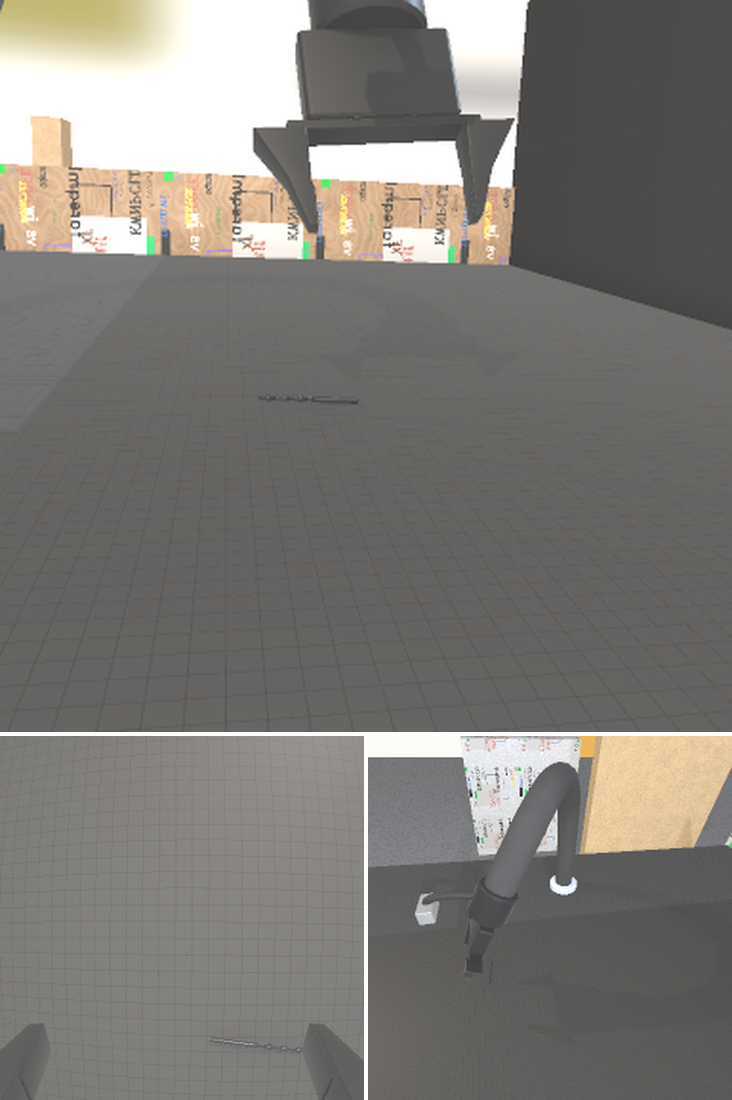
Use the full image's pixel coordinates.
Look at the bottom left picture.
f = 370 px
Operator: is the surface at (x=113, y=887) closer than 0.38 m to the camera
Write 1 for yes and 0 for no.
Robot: 1
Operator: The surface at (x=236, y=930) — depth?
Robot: About 0.236 m
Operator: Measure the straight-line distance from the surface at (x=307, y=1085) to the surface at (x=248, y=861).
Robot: About 0.159 m
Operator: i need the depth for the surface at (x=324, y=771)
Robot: About 0.235 m
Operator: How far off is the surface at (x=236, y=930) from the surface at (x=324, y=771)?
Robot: About 0.130 m
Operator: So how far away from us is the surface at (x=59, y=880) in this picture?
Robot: About 0.246 m
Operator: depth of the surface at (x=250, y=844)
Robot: About 0.237 m
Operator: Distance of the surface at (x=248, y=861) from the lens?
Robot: About 0.237 m
